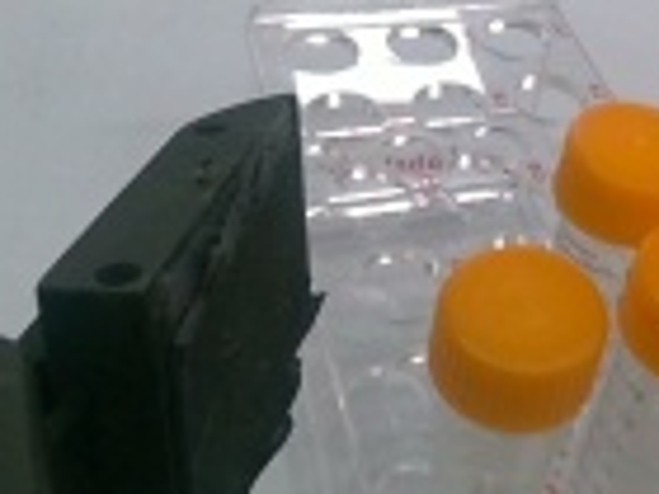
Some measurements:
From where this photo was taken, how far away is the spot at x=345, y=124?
Around 22.4 centimetres.
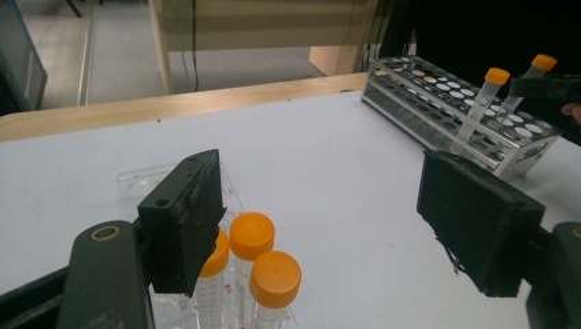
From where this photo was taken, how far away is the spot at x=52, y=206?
Around 27.6 centimetres.
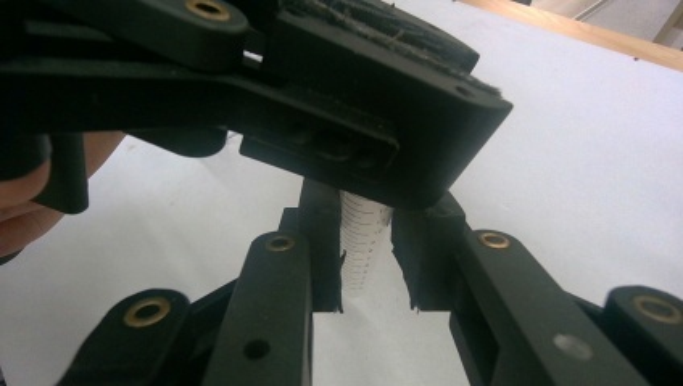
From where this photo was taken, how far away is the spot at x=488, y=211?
Around 21.2 centimetres.
